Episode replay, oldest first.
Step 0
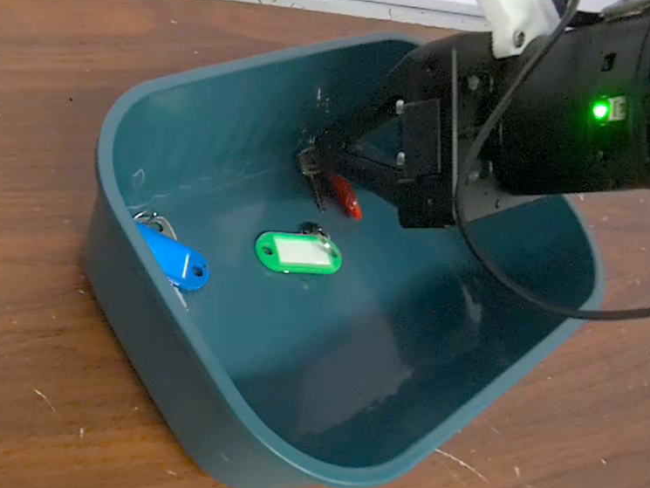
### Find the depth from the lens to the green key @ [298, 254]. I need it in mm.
Roughly 322 mm.

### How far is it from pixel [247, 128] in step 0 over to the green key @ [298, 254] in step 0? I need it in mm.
Roughly 66 mm.

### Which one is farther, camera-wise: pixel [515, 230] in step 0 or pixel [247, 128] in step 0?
Pixel [515, 230] in step 0.

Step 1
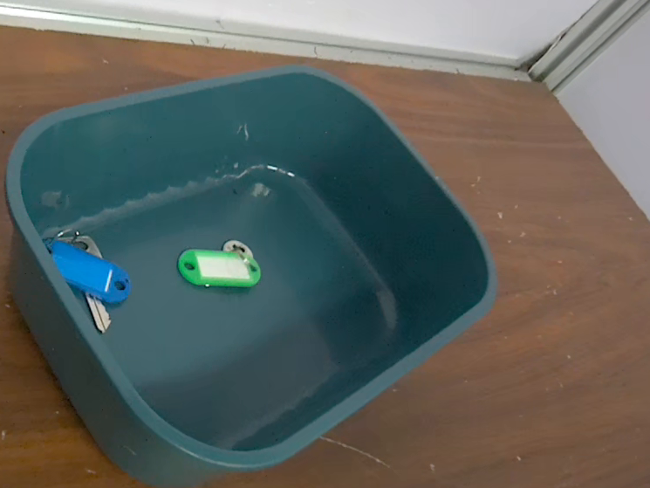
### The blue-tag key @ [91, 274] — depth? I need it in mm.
Roughly 273 mm.

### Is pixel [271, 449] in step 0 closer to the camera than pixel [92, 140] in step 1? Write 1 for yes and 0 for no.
1

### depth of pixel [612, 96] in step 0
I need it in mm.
Roughly 241 mm.

